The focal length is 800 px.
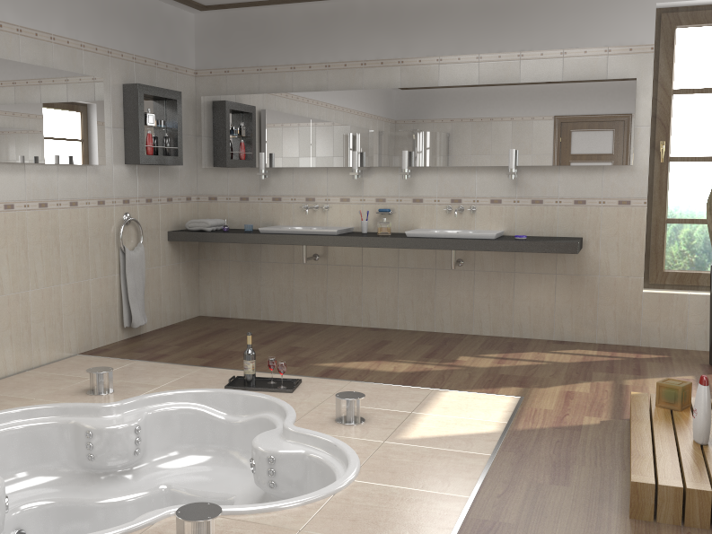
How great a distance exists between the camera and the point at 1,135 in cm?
456

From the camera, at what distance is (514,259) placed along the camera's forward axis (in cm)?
608

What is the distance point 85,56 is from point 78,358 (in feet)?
6.76

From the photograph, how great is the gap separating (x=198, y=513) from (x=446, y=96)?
4.24 metres

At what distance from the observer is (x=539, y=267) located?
6.03m

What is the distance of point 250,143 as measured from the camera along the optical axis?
6592 mm

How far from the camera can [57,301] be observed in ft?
17.1

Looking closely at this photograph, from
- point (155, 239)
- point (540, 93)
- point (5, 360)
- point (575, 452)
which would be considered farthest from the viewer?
point (155, 239)

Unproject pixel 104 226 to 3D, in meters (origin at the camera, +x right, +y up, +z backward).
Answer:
(-1.81, 0.29, -5.66)

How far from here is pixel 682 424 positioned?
3.54m

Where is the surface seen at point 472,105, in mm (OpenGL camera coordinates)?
(867, 1203, -5979)

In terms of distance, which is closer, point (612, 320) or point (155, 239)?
point (612, 320)

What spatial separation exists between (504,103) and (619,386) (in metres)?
2.28

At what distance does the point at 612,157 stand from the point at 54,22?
3.90 meters

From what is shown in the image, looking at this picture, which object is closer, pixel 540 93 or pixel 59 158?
pixel 59 158

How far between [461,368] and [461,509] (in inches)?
87.5

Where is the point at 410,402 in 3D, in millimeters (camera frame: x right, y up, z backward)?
(296, -735, -4326)

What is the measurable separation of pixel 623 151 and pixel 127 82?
3.62 m

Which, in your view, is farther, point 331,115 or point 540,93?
point 331,115

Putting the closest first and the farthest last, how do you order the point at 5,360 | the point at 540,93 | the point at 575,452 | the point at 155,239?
1. the point at 575,452
2. the point at 5,360
3. the point at 540,93
4. the point at 155,239

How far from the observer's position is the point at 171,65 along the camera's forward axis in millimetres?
6424

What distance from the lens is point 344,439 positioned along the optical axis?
3.70m

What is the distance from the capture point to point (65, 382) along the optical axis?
4.66 metres
